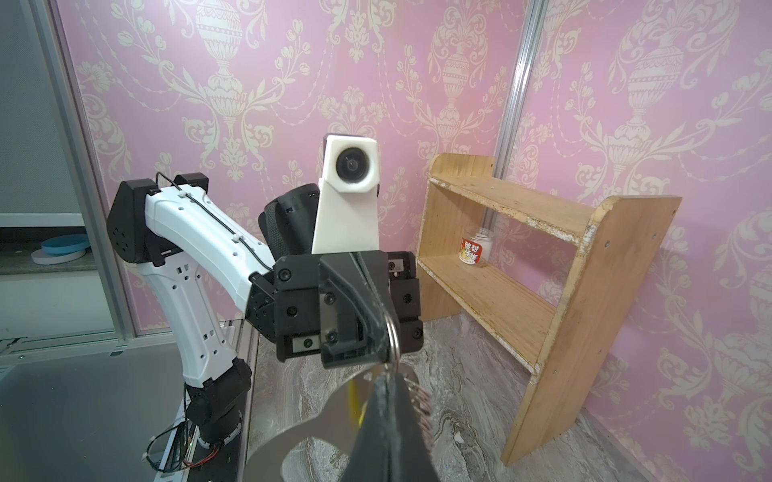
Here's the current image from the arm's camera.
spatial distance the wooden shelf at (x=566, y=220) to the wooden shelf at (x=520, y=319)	0.219 metres
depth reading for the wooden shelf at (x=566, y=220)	0.423 metres
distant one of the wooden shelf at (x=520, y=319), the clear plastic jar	The clear plastic jar
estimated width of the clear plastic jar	0.080 metres
